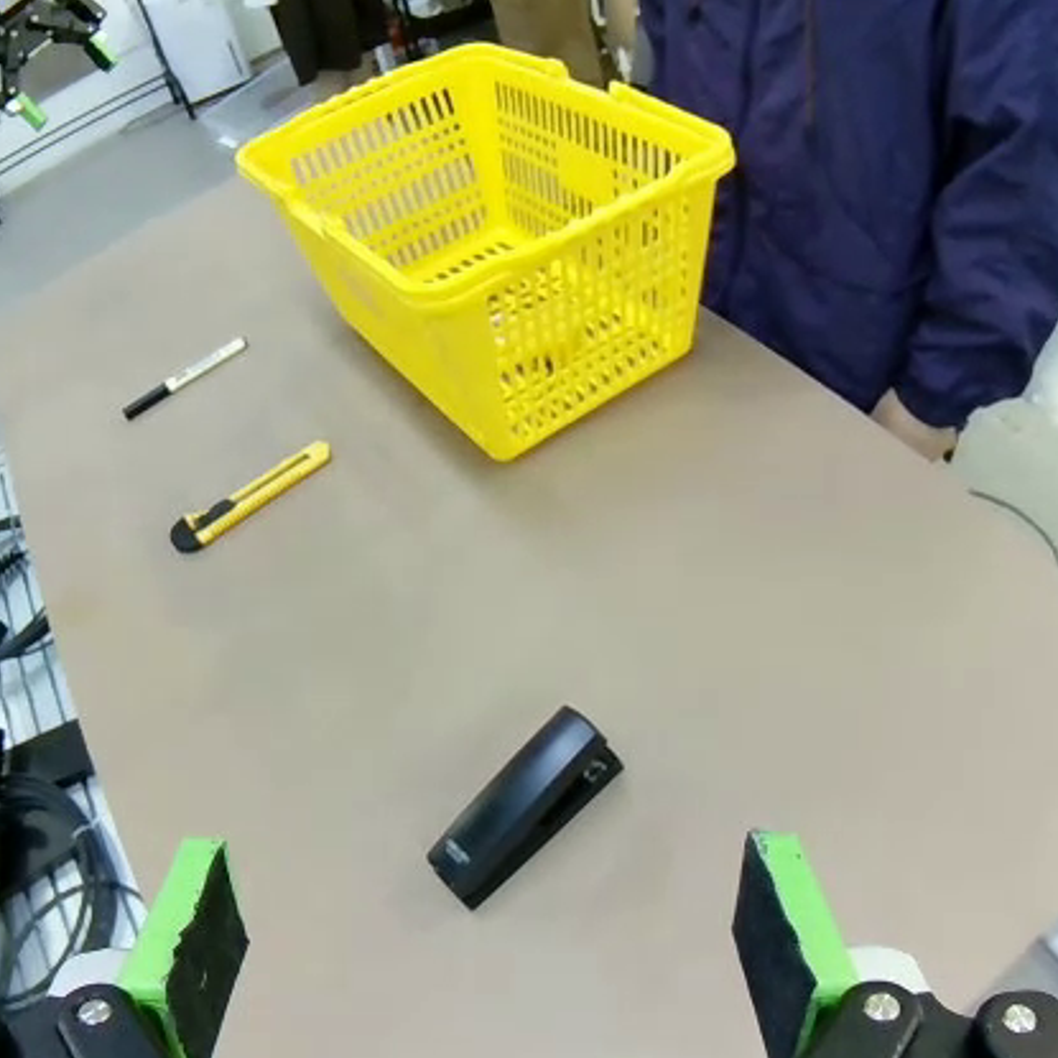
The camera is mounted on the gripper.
When the yellow basket at column 500, row 220 is moved to the black stapler at column 562, row 768, is the motion up or down in the image?

Down.

Quick one: is the yellow basket at column 500, row 220 closer to the lens than the black stapler at column 562, row 768, or farther?

Farther.

